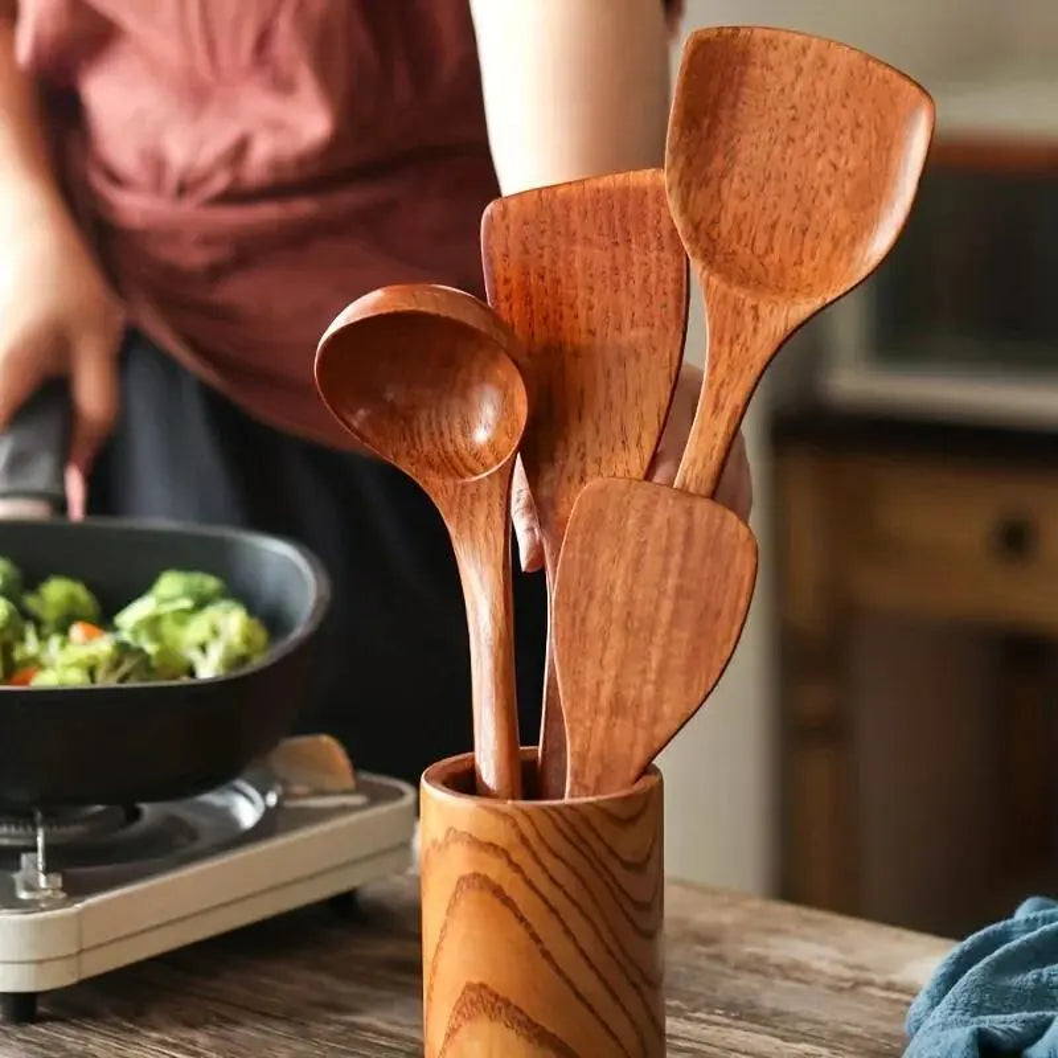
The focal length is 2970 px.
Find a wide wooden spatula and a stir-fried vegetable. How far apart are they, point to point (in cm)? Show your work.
Wide wooden spatula: pixel (587, 349), depth ≈ 116.8 cm
Stir-fried vegetable: pixel (61, 605), depth ≈ 151.9 cm
Gap in the image plane ≈ 28.4 cm
Depth gap = 151.9 - 116.8 = 35.1 cm
Total distance = sqrt(gap in the image plane^2 + depth gap^2) = sqrt(28.4^2 + 35.1^2) = 45.2 cm
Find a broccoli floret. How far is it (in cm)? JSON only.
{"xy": [106, 660], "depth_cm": 140.2}
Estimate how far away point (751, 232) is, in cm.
114.5
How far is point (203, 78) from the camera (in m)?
1.668
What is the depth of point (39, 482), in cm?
178.2
